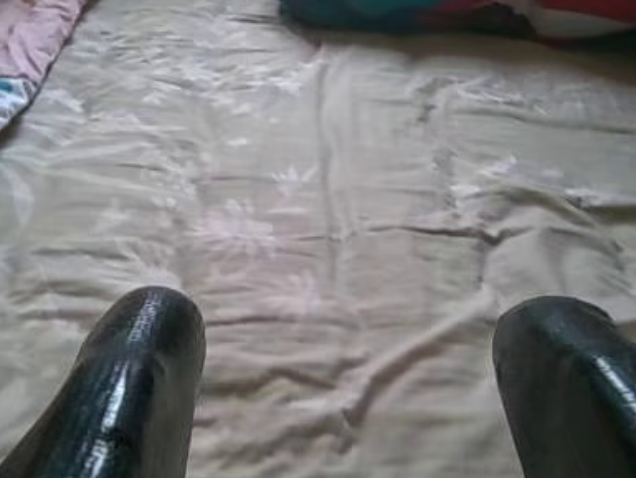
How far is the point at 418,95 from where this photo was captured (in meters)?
0.912

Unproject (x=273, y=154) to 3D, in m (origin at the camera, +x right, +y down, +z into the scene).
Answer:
(-0.051, -0.093, 0.757)

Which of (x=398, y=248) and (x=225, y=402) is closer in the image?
(x=225, y=402)

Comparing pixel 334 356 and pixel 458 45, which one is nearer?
pixel 334 356

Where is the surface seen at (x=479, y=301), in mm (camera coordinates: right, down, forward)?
(143, 56, 594)

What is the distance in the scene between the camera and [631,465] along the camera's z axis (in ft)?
0.211

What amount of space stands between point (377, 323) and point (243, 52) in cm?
55.4

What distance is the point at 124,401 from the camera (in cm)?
6.8

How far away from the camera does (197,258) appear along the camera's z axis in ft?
1.948

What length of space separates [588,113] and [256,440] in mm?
700

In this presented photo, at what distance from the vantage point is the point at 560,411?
81 mm

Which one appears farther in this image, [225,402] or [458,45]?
[458,45]

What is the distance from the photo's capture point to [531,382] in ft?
0.298

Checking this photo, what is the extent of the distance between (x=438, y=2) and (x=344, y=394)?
2.489 ft

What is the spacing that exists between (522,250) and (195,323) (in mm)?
604

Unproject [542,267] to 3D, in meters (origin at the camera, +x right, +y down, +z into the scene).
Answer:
(0.215, 0.028, 0.647)

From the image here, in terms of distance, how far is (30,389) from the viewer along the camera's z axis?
1.483 ft

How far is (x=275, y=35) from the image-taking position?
102.4 centimetres

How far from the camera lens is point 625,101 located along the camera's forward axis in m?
0.965

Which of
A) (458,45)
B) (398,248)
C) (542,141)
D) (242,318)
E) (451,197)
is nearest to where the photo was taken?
(242,318)

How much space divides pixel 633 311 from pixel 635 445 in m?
0.600

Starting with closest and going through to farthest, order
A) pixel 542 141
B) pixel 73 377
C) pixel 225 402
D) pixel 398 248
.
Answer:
pixel 73 377, pixel 225 402, pixel 398 248, pixel 542 141

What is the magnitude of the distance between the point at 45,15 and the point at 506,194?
632 mm
